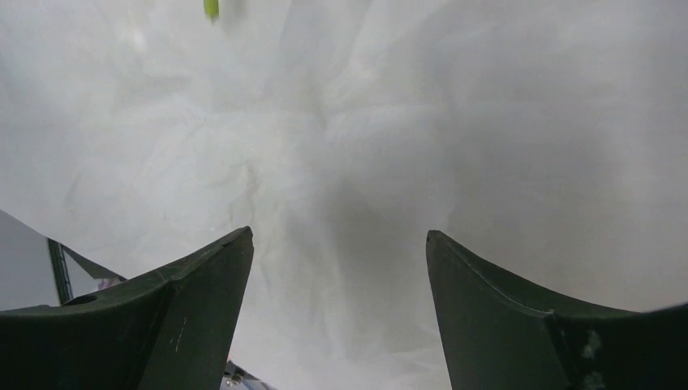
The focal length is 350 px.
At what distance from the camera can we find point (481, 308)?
0.277 ft

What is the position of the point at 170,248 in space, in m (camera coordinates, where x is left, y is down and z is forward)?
(0.132, 0.040, 0.258)

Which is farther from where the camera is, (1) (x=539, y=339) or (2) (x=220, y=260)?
(2) (x=220, y=260)

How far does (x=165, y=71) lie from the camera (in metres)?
0.171

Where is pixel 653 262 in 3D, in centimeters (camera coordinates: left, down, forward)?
(-14.9, 3.4, 17.1)

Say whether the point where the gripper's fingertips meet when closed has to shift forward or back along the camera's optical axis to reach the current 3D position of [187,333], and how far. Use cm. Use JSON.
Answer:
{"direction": "back", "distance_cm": 5.8}

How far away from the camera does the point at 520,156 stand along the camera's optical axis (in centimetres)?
15.5

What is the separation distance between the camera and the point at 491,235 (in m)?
0.184

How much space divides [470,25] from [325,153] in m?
0.086

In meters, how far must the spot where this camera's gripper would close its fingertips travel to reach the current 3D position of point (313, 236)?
0.071

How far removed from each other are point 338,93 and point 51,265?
0.979 ft

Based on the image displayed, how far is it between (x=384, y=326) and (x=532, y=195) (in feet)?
0.432

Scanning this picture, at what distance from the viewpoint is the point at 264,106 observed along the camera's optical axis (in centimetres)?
17.0

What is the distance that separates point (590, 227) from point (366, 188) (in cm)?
11.0

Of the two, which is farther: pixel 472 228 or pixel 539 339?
pixel 472 228

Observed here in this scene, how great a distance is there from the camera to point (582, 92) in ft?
0.437

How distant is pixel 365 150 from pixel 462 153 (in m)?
0.045

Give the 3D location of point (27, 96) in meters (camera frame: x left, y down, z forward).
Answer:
(0.185, -0.056, 0.200)

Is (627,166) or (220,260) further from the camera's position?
(627,166)

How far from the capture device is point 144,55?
0.169m

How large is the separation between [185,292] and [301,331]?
18.3 cm

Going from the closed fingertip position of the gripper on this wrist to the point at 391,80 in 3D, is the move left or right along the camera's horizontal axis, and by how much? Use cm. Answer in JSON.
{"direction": "right", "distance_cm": 2.3}

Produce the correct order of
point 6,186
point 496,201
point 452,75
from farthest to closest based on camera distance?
point 6,186 → point 496,201 → point 452,75

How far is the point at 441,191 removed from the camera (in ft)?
0.575

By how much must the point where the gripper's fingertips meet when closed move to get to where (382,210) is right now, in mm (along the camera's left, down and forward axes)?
(-23, -9, 42)

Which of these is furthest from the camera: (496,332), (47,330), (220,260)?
(220,260)

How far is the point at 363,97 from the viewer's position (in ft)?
0.512
